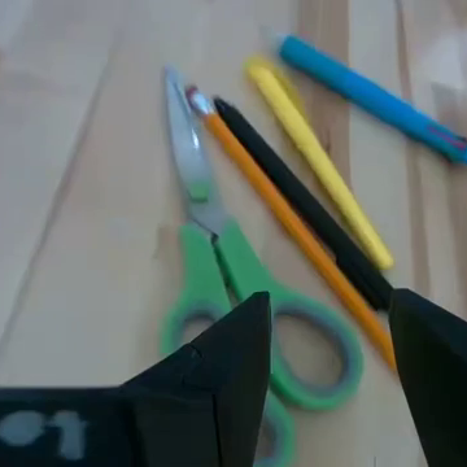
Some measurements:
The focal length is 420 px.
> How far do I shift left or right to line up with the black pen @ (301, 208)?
That's 0.9 centimetres to the left.
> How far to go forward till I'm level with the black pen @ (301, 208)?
About 9.7 centimetres along the axis.
